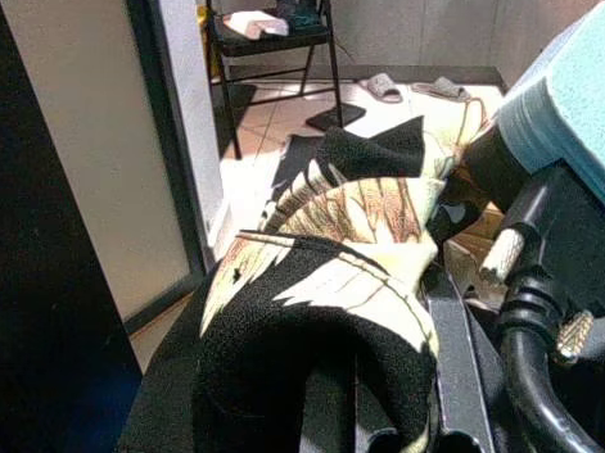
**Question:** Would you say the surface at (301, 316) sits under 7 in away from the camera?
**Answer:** Yes.

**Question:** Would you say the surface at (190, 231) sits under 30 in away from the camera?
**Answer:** No.

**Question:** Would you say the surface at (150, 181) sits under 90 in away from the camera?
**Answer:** Yes.

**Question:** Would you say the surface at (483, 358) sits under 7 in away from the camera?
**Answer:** Yes.

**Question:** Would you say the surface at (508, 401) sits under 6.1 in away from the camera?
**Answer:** Yes.

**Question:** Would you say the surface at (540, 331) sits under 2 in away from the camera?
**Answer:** No.

